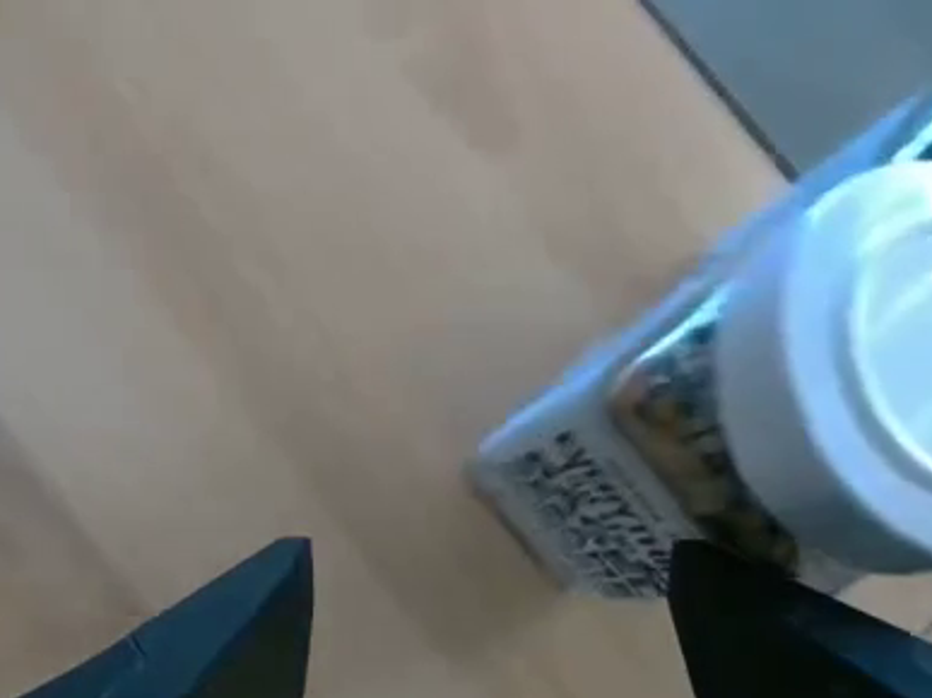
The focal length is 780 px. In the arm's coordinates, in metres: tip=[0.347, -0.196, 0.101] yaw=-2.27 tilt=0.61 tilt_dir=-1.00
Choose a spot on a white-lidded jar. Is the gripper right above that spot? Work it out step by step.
White-lidded jar: at (887, 386)
Where the gripper would land: (410, 584)
Gap right in the picture ≈ 0.025 m
Gap up in the picture ≈ 0.016 m
Picture right, in the arm's axes = (cos(yaw), sin(yaw)) = (cos(-2.27), sin(-2.27)) = (-0.644, -0.765)
Picture up, in the arm's axes = (-sin(yaw), cos(yaw)) = (0.765, -0.644)
Move = gap right * picture right + gap up * picture up = 0.025 * (-0.644, -0.765) + 0.016 * (0.765, -0.644) = (-0.004, -0.029) m
Goal = tip + move = (0.347, -0.196) + (-0.004, -0.029) = (0.343, -0.225) m
Length of the move = sqrt((-0.004)^2 + (-0.029)^2) = 0.029 m
Lined up (within 0.02 m)? 0.029 >= 0.02, so no
